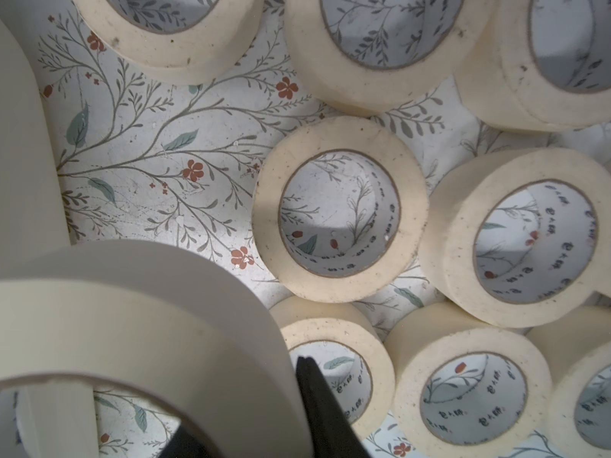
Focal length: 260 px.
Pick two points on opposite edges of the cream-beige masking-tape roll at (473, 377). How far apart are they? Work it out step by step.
Physical span: about 11.4 cm
Opposite edges: (396, 388), (549, 371)
Span in pixels = sqrt((549 - 396)^2 + (388 - 371)^2) = 154 px
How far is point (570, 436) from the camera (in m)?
0.204
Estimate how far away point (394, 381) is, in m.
0.198
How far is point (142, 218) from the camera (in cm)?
21.0
